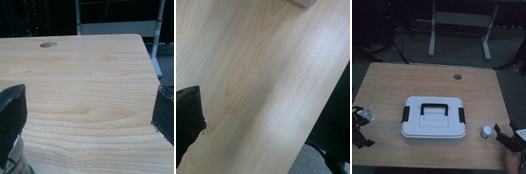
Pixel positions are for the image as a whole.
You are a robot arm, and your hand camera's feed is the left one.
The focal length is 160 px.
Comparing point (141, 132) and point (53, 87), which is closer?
point (141, 132)

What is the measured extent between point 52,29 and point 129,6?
2.972ft

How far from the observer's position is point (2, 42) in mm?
504

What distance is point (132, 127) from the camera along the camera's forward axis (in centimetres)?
18.7

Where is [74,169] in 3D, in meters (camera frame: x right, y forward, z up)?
(-0.011, 0.144, -0.073)

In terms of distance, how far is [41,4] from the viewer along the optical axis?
1735 mm

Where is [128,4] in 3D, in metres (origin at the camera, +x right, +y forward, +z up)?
(0.450, 1.831, 0.903)

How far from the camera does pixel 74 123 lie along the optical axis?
0.630 feet

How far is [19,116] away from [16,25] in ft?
6.215

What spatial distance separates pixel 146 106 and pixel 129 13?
190.4cm

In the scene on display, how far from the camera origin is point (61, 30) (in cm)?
199.0

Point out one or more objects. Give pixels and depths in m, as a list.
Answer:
- bottle [17, 163]: 0.091 m

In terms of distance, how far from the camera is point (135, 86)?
0.256 m

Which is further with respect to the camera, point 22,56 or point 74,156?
point 22,56

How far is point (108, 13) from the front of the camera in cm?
186.8

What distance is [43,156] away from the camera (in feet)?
0.511

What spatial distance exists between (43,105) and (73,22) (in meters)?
1.920

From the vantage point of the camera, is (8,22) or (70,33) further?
(70,33)
